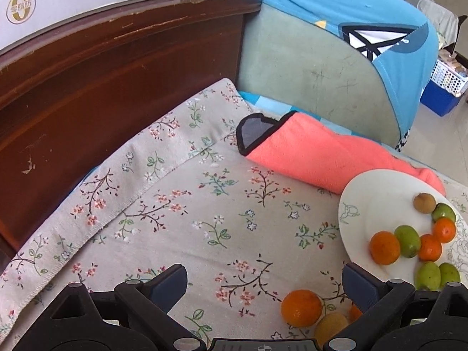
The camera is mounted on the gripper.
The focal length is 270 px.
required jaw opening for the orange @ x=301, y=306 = 31 millimeters
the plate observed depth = 293 millimeters
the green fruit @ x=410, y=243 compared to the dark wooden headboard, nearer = the dark wooden headboard
